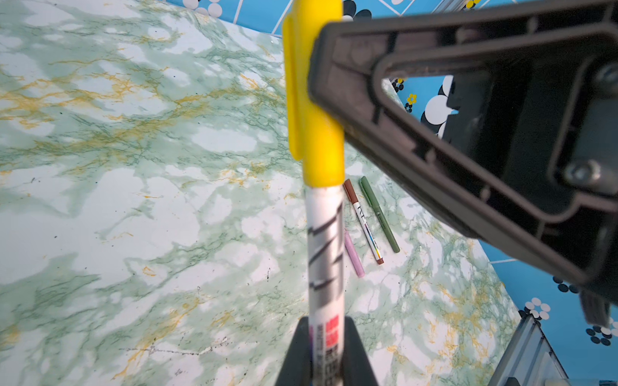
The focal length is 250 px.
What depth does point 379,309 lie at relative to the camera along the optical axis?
1.186 feet

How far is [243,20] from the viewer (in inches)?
20.00

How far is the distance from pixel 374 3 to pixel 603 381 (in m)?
0.833

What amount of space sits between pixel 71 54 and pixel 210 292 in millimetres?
291

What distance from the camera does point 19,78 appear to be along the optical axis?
0.257m

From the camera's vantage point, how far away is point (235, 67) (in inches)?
16.59

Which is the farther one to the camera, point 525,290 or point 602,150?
point 525,290

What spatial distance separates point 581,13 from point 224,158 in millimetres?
332

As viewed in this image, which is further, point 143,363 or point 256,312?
point 256,312

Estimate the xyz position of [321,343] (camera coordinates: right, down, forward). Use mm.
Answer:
(3, 36, 67)

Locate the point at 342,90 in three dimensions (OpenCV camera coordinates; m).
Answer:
(0.007, -0.020, 0.052)

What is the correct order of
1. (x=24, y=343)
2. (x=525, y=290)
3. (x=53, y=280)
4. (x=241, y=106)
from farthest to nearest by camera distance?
(x=525, y=290) → (x=241, y=106) → (x=53, y=280) → (x=24, y=343)

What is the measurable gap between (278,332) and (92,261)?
0.182m

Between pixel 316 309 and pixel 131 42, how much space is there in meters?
0.418

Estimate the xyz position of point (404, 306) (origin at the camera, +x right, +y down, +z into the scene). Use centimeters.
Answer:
(14.8, 16.3, 38.9)

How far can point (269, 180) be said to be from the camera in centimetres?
35.9

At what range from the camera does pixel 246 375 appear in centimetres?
24.7

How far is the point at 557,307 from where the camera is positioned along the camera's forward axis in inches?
21.20

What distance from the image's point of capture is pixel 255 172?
35.2cm

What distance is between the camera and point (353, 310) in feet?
1.111

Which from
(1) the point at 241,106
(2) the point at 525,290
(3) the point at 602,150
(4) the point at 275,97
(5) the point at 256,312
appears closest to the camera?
(3) the point at 602,150

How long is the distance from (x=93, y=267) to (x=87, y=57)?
0.755 feet

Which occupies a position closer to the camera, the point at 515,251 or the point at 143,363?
the point at 515,251
